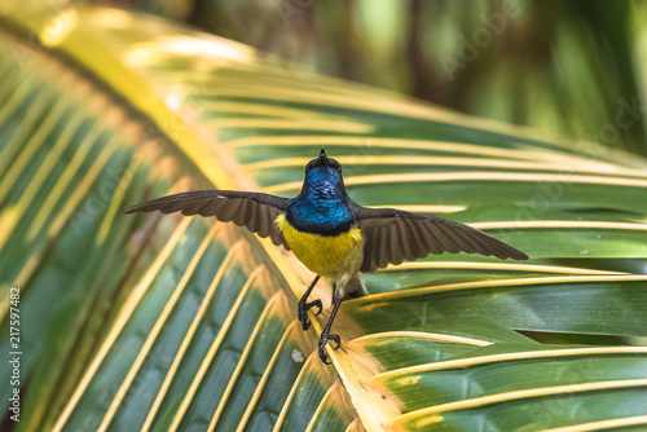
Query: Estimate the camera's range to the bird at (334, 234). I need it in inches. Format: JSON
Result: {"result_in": 12.2}
